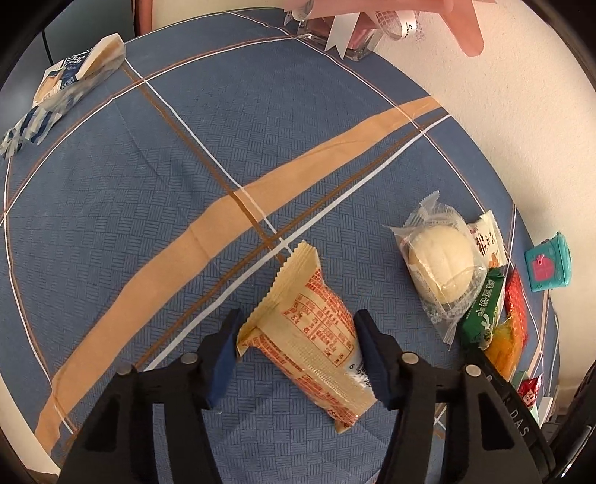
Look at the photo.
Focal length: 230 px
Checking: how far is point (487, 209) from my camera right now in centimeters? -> 21.5 cm
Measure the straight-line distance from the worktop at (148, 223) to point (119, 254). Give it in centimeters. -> 2.8 cm
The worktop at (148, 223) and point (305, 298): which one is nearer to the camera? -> point (305, 298)
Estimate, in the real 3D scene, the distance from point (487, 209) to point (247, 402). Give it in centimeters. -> 32.9 cm
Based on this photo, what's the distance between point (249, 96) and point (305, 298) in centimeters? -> 18.1 cm
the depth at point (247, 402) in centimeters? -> 11.0 cm
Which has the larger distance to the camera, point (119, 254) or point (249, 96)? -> point (249, 96)
